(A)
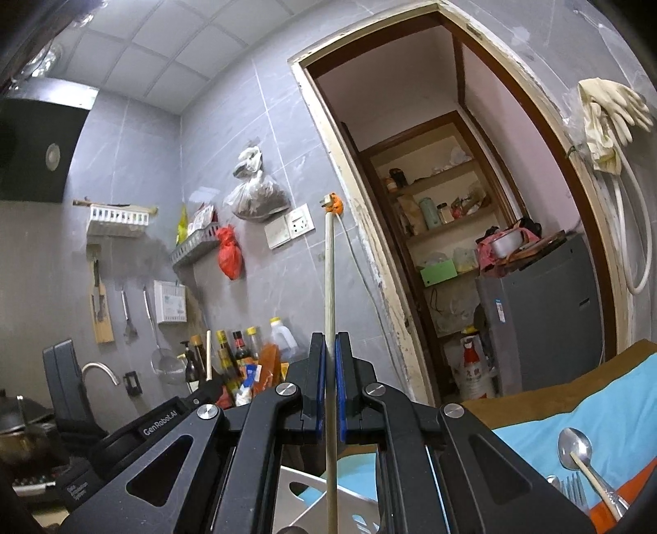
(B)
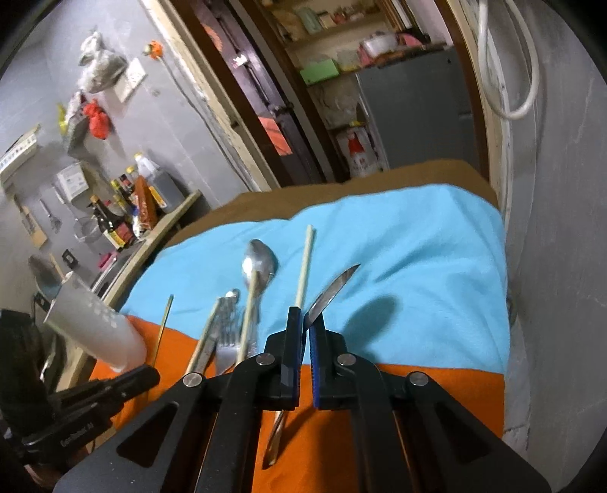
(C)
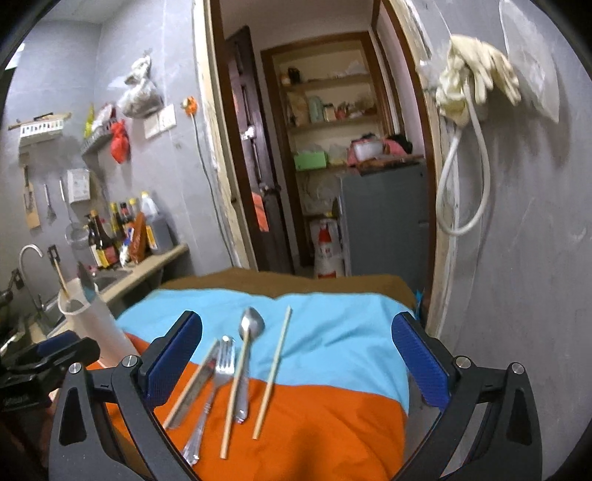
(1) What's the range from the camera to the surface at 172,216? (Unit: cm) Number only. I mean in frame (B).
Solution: 66.8
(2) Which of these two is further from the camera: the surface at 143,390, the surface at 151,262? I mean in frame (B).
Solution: surface at 151,262
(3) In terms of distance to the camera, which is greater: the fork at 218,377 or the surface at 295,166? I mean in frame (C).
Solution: surface at 295,166
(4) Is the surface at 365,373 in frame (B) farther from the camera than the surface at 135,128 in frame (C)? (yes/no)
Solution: no
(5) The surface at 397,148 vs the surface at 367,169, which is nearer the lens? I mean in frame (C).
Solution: surface at 367,169
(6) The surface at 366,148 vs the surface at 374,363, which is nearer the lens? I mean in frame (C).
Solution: surface at 374,363
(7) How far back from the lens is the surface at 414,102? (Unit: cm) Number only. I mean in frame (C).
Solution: 103.2
